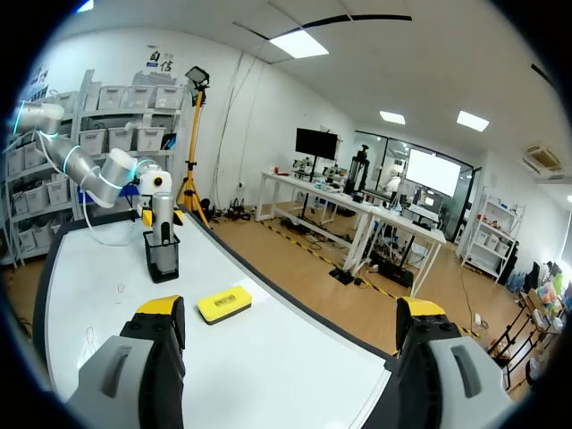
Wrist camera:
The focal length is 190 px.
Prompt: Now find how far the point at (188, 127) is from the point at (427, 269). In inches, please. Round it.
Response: 123 in

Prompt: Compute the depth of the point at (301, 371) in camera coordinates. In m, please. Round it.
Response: 0.24 m

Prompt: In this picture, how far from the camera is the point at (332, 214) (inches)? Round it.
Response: 144 in

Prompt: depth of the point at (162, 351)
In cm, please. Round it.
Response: 4 cm

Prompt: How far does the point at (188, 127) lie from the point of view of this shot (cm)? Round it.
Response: 197 cm

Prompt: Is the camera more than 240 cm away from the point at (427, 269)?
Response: nope

